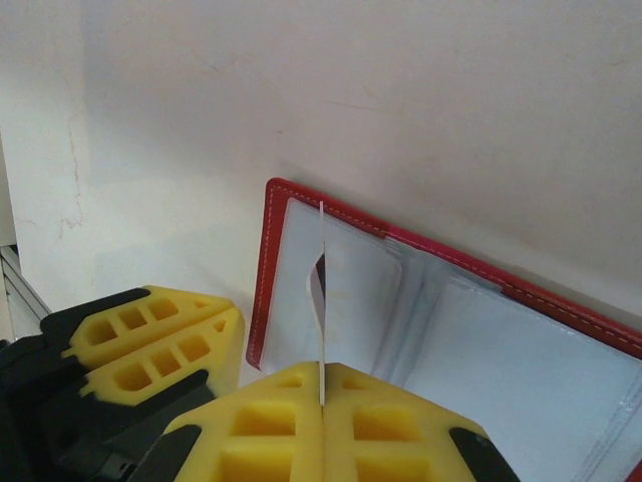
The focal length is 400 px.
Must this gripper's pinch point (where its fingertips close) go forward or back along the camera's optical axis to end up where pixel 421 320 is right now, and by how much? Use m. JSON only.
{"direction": "forward", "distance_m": 0.051}

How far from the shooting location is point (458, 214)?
129 mm

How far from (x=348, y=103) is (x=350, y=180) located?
28mm

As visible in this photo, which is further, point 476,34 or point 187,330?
point 187,330

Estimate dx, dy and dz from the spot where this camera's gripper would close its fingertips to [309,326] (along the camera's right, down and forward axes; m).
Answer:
(-0.006, 0.006, 0.090)

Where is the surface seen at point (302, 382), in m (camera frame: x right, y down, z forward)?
(-0.003, 0.029, 0.081)

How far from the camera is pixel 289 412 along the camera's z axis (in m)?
0.07

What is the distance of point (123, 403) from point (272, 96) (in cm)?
13.0

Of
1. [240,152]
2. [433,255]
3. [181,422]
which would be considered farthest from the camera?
[240,152]

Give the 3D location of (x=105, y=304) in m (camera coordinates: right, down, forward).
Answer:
(-0.084, 0.025, 0.154)

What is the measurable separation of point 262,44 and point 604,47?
124 millimetres

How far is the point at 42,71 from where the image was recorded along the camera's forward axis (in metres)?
0.33

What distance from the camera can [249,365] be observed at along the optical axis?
0.22 meters

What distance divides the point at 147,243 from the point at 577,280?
248 millimetres

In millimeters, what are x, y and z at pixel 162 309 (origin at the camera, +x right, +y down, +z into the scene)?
(-65, 29, 164)

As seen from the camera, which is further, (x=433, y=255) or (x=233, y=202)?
(x=233, y=202)

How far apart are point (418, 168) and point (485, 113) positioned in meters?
0.03

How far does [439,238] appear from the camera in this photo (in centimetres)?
13.5

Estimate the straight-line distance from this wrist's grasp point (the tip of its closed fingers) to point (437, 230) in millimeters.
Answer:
68

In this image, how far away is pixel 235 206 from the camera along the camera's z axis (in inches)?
7.90

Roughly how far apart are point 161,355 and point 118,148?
0.18 metres

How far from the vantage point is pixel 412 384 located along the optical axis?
0.15 metres

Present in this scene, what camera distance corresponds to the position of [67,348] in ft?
0.45

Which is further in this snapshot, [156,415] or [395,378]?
[395,378]

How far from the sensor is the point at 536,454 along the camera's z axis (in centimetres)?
12.7

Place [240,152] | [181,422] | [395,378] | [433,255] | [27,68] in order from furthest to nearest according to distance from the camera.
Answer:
[27,68]
[240,152]
[395,378]
[433,255]
[181,422]

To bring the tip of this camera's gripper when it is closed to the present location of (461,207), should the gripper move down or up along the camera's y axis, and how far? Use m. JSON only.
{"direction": "up", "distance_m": 0.045}
